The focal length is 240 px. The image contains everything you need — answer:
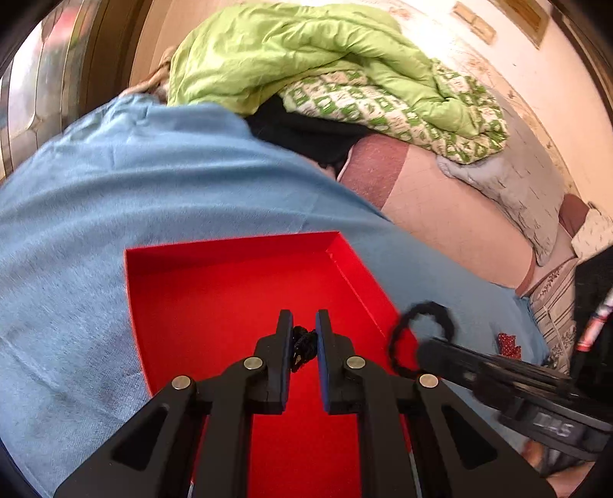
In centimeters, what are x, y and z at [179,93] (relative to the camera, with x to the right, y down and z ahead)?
(-25.6, -33.5, 34.7)

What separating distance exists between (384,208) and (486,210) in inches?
12.14

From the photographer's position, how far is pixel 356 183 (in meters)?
0.49

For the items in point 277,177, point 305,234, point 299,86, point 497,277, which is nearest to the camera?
point 305,234

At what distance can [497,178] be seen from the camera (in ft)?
1.36

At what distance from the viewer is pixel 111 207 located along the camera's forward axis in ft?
0.60

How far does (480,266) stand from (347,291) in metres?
0.53

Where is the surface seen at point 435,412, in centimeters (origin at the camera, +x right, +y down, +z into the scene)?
(3.8, 4.6, 5.0)

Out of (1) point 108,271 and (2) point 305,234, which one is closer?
(1) point 108,271

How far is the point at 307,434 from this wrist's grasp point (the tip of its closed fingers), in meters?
0.10

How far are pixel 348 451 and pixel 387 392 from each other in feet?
0.47

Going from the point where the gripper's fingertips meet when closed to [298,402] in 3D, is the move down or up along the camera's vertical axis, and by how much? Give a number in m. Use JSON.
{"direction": "down", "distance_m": 0.081}

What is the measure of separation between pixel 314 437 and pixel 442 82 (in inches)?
26.46

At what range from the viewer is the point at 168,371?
13.1 cm

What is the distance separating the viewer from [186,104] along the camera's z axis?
0.33 meters

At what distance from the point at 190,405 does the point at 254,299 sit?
152 millimetres

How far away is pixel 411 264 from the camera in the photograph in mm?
389

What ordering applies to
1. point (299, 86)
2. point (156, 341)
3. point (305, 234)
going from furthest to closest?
point (299, 86), point (305, 234), point (156, 341)

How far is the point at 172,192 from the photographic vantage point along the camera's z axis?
0.798 feet

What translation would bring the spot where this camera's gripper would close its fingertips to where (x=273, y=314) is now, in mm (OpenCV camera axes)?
(-28, 18, 76)

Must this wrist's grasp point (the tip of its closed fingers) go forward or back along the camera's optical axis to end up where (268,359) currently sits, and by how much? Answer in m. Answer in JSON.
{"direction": "back", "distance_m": 0.048}

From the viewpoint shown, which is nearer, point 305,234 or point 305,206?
point 305,234

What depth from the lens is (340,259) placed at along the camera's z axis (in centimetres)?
28.8

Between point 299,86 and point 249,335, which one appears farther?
point 299,86

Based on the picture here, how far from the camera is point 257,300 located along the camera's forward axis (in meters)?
0.21

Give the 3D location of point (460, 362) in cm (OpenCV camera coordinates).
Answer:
(8.5, 5.8, 9.8)

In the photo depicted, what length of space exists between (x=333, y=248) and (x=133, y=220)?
0.23 meters
